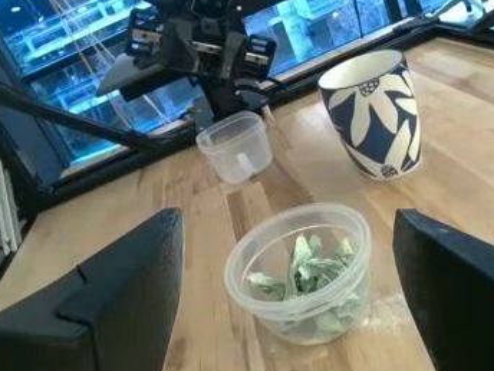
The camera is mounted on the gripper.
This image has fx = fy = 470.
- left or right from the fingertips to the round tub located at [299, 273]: Right
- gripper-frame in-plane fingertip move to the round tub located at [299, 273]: 2.5cm right, then 14.2cm down
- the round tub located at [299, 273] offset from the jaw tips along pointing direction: 17.9cm
